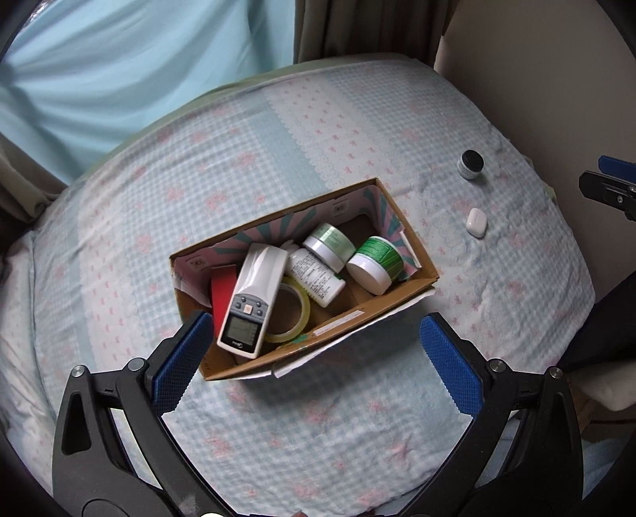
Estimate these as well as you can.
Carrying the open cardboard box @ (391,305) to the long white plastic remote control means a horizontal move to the left in the frame.
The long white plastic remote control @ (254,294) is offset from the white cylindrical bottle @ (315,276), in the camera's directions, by 3 inches to the left, 1 inch down and 1 inch back.
